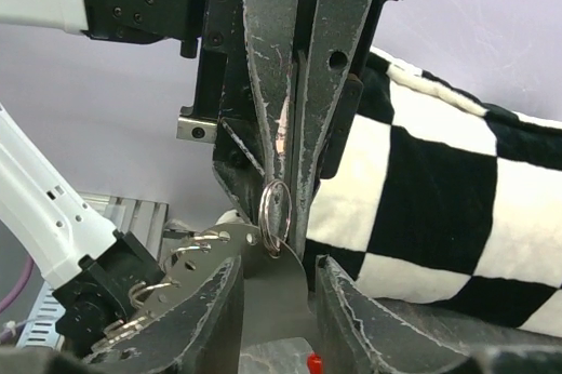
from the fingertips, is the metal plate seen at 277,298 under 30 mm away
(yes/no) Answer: yes
